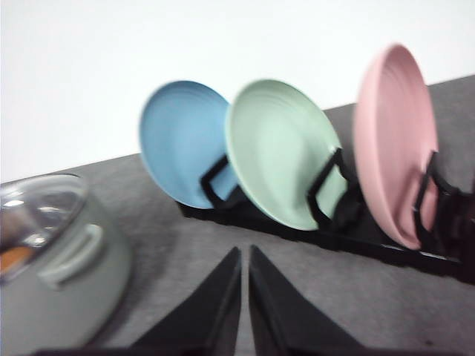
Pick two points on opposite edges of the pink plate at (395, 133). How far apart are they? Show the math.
Physical size ≈ 18.3 cm
Edge pixels: (388, 48), (403, 245)
Apparent size = √((403 − 388)² + (245 − 48)²) = 198 px
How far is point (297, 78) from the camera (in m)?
0.707
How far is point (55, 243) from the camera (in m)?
0.339
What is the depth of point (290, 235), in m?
0.431
